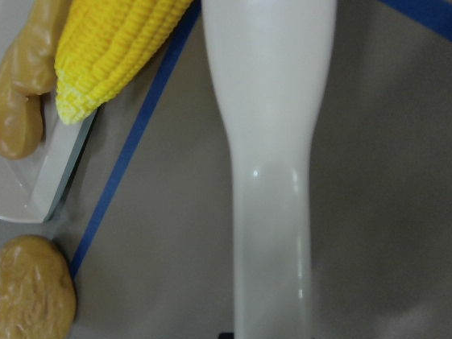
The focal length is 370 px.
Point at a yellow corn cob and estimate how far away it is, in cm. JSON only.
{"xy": [129, 6], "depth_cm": 16.5}
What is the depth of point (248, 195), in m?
0.113
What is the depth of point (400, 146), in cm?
13.9
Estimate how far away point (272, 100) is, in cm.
10.7
